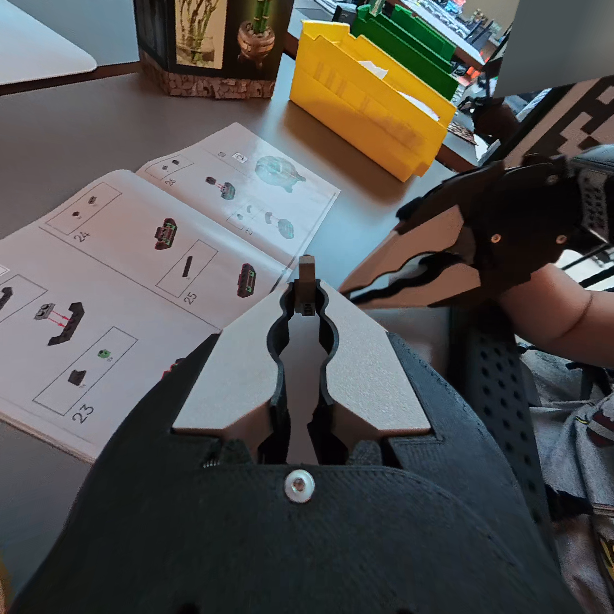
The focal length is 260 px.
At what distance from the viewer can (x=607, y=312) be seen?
0.983 feet

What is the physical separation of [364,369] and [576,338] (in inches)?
15.51

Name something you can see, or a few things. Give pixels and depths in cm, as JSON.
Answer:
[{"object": "dark brown lego assembly", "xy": [306, 286], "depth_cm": 12.6}, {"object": "yellow bin", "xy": [365, 99], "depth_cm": 42.0}, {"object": "open instruction booklet", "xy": [139, 265], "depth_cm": 19.8}]

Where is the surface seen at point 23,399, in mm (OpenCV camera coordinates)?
(-153, 50, 139)

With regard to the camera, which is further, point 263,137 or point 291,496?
point 263,137

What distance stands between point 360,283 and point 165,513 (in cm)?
17.4

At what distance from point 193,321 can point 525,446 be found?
314 mm

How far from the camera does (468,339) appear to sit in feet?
0.941

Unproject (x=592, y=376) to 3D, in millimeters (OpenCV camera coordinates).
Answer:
(1681, 408, 1519)

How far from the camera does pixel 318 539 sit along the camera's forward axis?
0.044 metres

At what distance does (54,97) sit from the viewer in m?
0.256

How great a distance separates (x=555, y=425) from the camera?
28.9 centimetres

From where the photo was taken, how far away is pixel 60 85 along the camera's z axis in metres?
0.266

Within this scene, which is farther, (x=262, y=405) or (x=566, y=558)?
(x=566, y=558)

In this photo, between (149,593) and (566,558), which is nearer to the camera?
(149,593)

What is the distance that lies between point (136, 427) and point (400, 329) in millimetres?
262

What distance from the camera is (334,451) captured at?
18.9 cm

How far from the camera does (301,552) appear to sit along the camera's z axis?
0.042 meters
